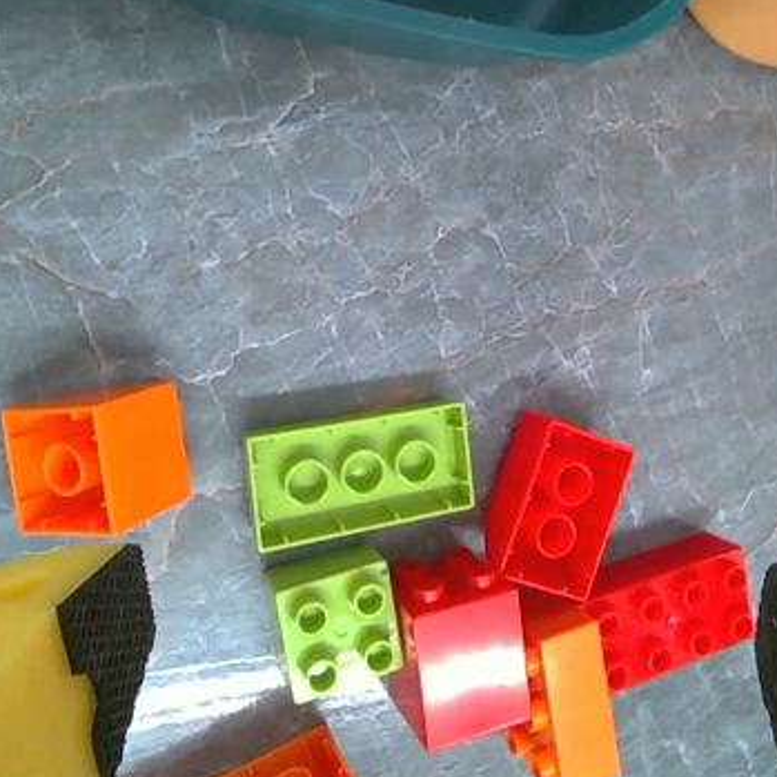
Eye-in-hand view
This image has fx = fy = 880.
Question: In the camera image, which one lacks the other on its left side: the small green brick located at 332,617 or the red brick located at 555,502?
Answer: the small green brick

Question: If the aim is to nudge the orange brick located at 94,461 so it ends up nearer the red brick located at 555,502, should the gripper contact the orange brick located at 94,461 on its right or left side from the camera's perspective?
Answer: left

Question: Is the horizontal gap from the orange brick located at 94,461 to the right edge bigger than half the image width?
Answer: yes

